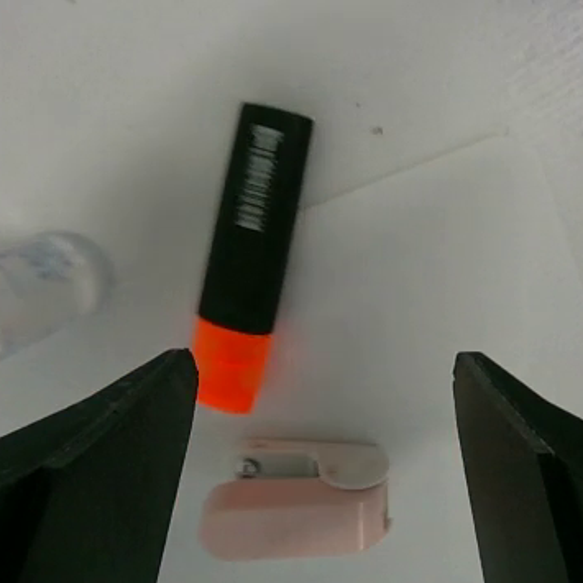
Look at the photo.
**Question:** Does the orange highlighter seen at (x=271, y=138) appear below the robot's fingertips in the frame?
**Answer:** no

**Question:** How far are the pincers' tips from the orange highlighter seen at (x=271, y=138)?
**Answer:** 8.2 cm

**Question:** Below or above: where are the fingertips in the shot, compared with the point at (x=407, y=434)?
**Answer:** above

